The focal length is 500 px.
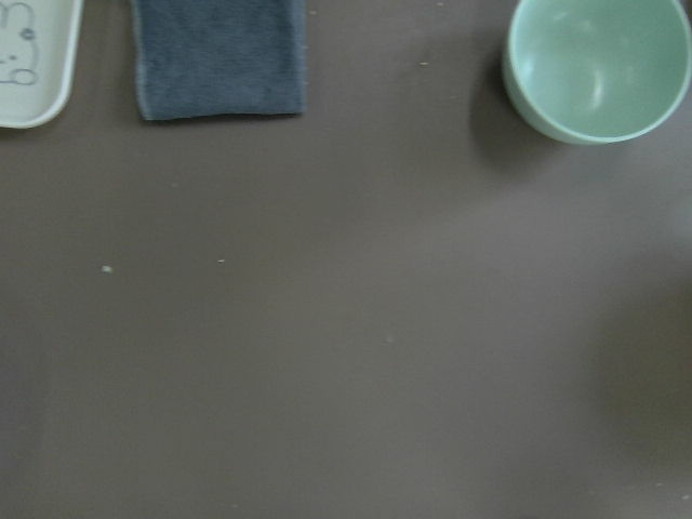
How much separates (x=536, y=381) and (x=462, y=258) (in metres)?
0.11

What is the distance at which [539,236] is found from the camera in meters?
0.40

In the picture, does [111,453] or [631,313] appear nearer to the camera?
[111,453]

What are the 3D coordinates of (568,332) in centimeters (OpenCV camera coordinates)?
(17.4, 5.9, 39.3)

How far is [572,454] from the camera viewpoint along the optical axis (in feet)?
1.27

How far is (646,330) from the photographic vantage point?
0.40m

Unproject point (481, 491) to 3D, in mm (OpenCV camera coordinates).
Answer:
(103, 179, 382)

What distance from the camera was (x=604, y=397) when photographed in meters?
0.39

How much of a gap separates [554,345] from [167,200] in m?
0.32

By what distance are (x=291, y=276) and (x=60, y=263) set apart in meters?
0.17

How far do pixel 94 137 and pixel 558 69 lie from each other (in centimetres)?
36.6

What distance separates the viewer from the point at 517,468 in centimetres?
38.5

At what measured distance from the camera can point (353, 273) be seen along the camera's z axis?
386 millimetres

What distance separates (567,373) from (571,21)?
10.88 inches

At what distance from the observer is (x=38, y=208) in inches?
14.73

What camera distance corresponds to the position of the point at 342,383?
0.38m

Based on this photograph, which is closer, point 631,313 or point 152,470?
point 152,470

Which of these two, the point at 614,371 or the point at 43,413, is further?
the point at 614,371

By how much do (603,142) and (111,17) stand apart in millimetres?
376

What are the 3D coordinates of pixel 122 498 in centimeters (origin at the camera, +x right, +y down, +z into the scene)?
(-16.4, 17.6, 36.4)

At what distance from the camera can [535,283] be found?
394mm
